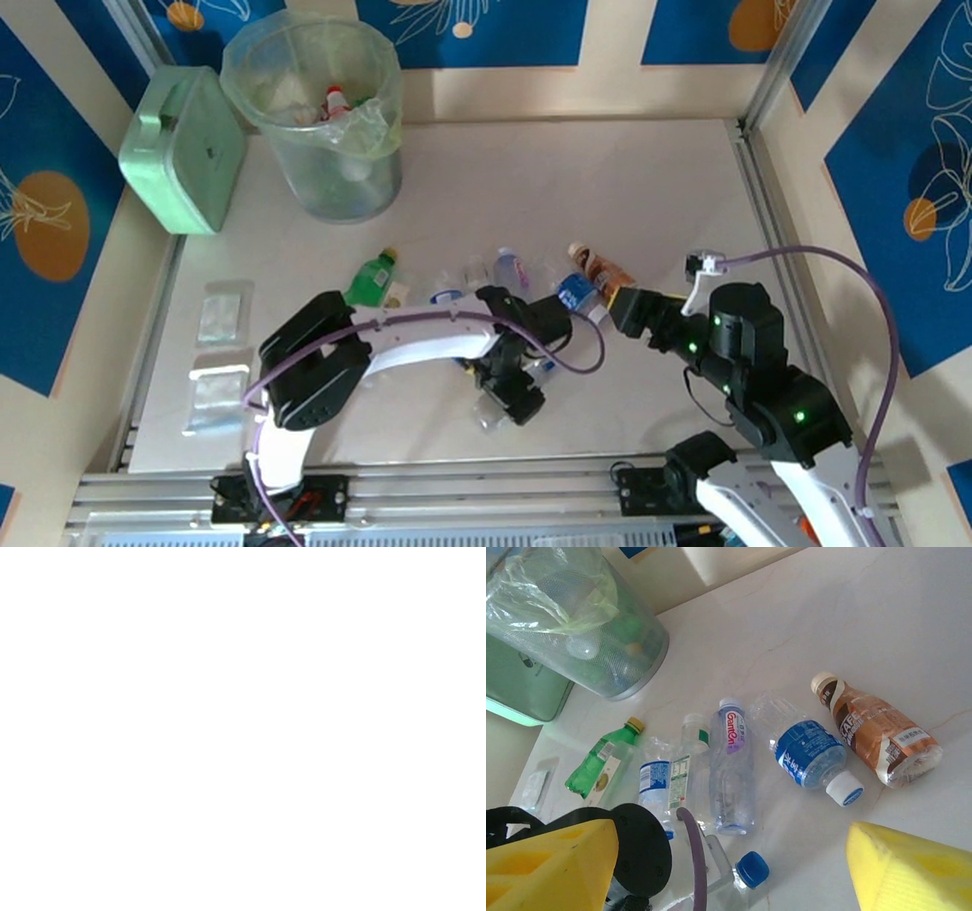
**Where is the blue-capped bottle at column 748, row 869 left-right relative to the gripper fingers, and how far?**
Something like 0.019 m to the right.

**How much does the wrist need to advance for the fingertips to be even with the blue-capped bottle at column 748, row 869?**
Approx. 0.139 m.

